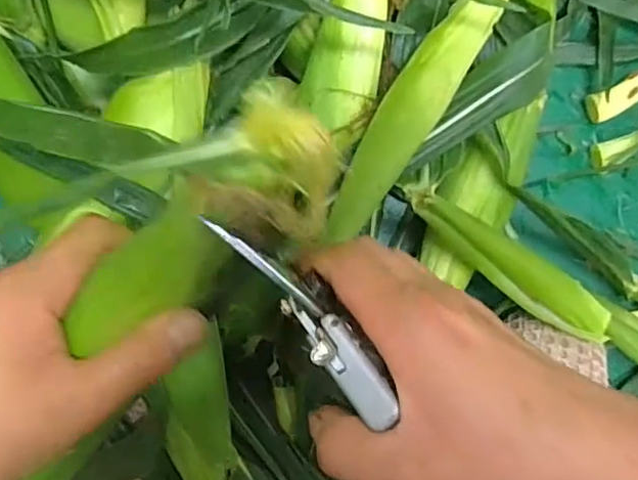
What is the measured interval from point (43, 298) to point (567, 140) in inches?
16.58

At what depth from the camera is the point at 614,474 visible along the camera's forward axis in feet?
0.61

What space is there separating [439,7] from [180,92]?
0.584ft

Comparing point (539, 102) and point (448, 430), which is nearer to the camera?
point (448, 430)

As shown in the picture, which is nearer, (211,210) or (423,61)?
(211,210)

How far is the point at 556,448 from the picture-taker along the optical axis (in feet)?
0.61

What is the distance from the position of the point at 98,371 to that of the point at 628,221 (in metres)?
0.45

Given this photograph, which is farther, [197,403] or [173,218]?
[197,403]

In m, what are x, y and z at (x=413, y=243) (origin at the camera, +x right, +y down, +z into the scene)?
(0.073, 0.004, 0.476)

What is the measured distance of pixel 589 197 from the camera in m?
0.50

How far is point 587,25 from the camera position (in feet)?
1.61

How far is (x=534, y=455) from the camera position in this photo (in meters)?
0.19

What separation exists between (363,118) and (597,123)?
0.22 m

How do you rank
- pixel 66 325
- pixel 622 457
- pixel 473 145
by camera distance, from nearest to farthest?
pixel 622 457 → pixel 66 325 → pixel 473 145

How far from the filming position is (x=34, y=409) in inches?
7.69

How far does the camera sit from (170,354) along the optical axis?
8.36 inches

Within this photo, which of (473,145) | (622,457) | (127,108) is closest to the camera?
(622,457)

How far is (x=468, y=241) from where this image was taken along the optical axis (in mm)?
398

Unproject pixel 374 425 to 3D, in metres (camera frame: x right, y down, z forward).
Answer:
(0.019, 0.064, 0.202)

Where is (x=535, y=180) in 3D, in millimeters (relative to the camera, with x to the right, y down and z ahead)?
(171, -46, 489)

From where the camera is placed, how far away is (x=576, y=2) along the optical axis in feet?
1.57

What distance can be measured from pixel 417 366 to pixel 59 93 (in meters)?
0.33

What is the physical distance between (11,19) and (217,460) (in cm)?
31.8
